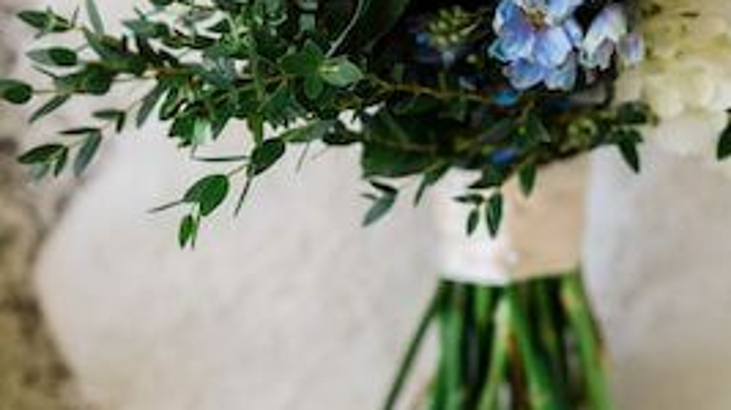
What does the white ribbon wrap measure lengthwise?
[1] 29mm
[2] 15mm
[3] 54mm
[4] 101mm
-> 3
